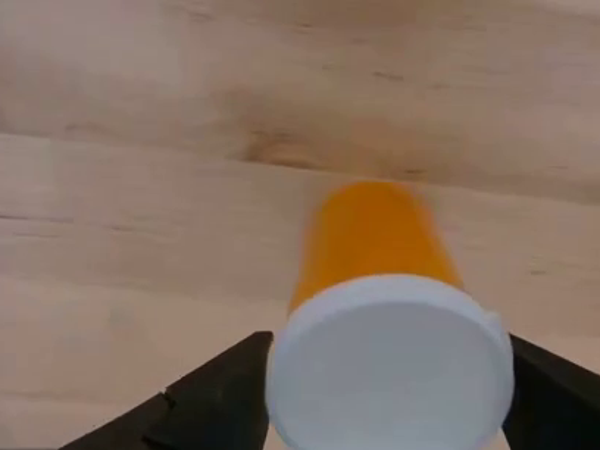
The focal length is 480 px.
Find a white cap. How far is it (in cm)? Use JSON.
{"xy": [390, 375], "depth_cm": 8.3}
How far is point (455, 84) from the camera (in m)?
0.122
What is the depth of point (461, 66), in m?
0.120
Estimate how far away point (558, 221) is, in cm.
14.0
